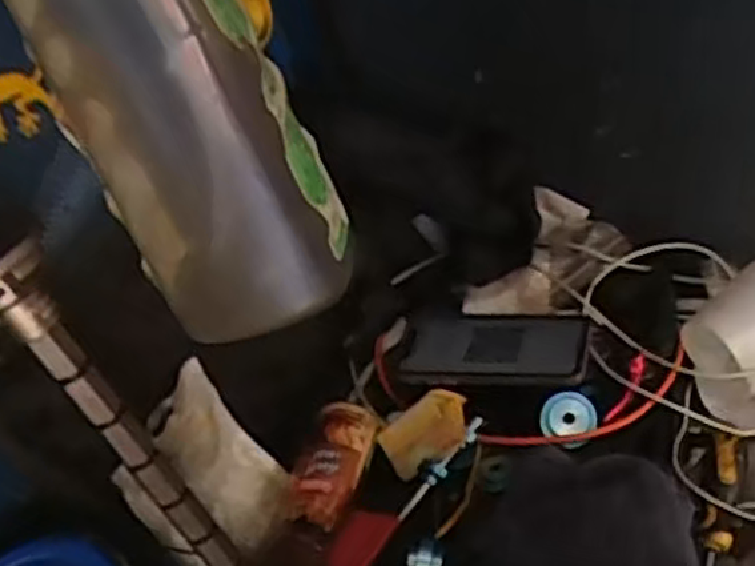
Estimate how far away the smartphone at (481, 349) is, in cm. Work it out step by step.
Opposite edges: (404, 349), (586, 349)
Actual size parallel to the image plane ≈ 14.4 cm
Apparent size = 586 - 404 = 182 px
Focal length ≈ 940 px
Distance from the camera = focal length × actual size / apparent size = 940 × 14.4 / 182 = 74.4 cm
